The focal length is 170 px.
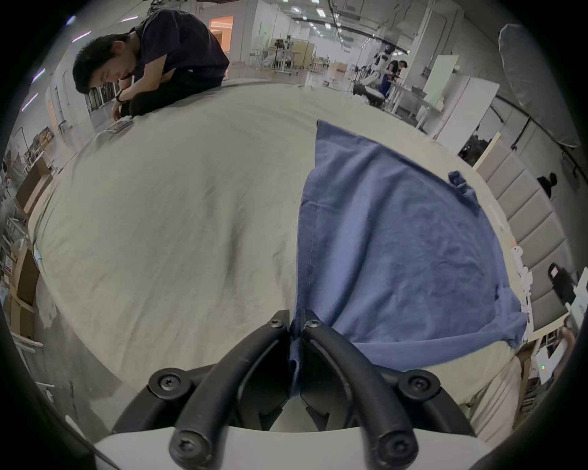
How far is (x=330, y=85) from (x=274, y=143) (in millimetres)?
4732

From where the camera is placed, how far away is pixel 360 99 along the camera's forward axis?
7.251 ft

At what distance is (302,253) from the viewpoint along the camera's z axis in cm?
17.5

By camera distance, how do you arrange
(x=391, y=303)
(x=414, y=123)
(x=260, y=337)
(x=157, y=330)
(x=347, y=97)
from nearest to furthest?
(x=260, y=337)
(x=157, y=330)
(x=391, y=303)
(x=347, y=97)
(x=414, y=123)

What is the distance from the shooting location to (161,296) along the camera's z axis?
0.125 metres

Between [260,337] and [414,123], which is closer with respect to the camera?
[260,337]

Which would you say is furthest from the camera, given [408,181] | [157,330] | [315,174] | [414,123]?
[414,123]

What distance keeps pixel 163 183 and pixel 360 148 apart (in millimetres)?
362

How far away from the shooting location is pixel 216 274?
148 millimetres

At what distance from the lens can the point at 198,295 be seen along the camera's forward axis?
13.5 centimetres

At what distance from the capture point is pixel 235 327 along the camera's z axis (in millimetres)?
128

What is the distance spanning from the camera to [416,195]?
285 millimetres

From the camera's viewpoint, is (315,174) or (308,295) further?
(315,174)

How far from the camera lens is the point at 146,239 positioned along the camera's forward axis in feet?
0.486

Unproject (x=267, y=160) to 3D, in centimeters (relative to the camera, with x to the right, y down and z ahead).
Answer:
(-4.1, -11.4, 24.8)

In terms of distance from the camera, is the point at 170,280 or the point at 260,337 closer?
the point at 260,337

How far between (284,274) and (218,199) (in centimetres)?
11.9

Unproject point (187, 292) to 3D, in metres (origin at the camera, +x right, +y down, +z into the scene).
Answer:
(-0.096, 0.052, 0.133)

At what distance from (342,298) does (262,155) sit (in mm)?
232

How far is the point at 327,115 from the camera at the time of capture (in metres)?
0.425

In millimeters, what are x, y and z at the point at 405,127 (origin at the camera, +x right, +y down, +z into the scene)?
(535, -522, 622)

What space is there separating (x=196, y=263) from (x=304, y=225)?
12.0cm

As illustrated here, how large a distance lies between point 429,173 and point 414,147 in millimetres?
194
